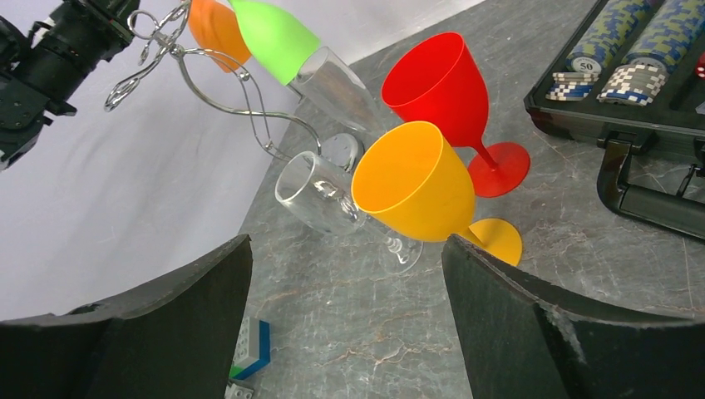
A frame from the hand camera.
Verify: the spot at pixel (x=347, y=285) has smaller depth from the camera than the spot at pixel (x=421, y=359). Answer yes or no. No
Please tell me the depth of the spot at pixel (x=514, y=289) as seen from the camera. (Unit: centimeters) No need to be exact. 9 cm
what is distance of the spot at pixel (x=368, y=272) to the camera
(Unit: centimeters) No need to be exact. 47 cm
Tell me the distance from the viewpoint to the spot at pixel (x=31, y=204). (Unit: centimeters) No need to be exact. 63 cm
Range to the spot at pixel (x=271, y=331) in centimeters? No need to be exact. 55 cm
